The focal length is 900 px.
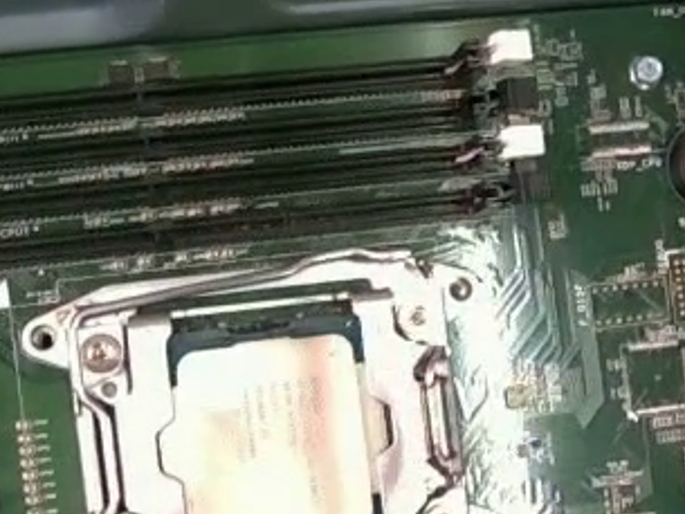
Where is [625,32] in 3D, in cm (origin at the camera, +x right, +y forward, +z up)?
(6.6, 22.5, 5.3)

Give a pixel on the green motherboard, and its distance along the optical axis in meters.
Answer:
[656,429], 0.214 meters

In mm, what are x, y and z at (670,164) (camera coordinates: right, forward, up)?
(77, 222, 21)

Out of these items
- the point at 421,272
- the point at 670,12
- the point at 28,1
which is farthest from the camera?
the point at 670,12

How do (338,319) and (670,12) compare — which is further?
(670,12)

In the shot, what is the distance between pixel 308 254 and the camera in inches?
7.87

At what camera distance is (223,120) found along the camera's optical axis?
7.90 inches

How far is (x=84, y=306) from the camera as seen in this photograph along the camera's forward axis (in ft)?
0.612

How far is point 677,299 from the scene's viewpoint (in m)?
0.220

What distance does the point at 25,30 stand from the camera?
0.191m

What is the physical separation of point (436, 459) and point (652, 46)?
11.2 cm

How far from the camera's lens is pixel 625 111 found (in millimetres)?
223

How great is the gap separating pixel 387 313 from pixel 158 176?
58 mm

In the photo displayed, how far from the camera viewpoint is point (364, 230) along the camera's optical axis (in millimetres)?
204

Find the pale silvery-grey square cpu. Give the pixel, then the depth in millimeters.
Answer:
(275,445), 187 millimeters

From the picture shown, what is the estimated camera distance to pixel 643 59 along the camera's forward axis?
22.4cm

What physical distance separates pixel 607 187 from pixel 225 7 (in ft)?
0.321

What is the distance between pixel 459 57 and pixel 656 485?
0.109 m

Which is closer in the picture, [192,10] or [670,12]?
[192,10]
